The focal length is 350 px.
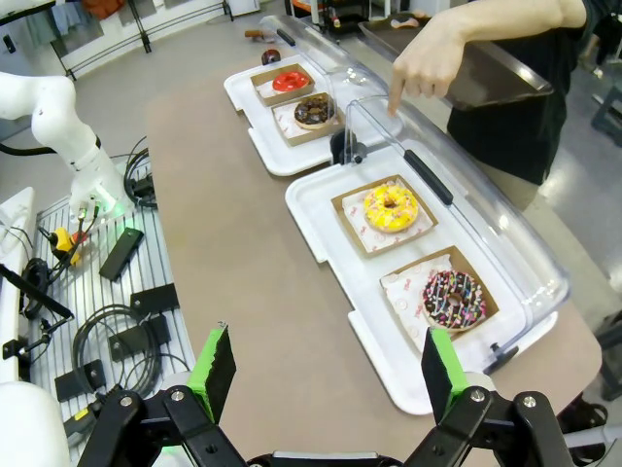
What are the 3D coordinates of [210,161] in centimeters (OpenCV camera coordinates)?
(-22.7, -17.9, 75.2)

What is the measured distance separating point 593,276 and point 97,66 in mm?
5160

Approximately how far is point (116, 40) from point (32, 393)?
4484 mm

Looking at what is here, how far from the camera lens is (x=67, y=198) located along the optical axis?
0.972 metres

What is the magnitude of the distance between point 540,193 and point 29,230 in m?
2.235

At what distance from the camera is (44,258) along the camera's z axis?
845 mm

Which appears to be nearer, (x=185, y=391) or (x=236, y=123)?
(x=185, y=391)

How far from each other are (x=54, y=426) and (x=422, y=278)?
535 mm

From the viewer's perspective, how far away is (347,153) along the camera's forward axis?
0.637m

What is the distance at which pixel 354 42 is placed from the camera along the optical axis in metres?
2.757

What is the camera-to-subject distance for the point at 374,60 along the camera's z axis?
2529 mm

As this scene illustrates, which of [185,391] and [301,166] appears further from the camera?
[301,166]

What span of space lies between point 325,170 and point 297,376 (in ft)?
1.242

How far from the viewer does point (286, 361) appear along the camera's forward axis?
1.634 feet

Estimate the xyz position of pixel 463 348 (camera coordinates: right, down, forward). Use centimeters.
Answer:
(21.7, 15.3, 45.9)

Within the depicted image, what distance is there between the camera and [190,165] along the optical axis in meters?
0.755

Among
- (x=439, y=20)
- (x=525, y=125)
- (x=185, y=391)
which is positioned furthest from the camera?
(x=525, y=125)

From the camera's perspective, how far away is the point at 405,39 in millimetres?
632

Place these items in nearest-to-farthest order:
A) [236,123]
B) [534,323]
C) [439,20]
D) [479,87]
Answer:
1. [534,323]
2. [439,20]
3. [479,87]
4. [236,123]

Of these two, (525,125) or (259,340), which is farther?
(525,125)

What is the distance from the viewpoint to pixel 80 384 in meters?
0.613

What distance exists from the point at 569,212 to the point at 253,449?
1.827 metres

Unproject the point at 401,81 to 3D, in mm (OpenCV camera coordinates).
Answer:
(115, -205, 409)
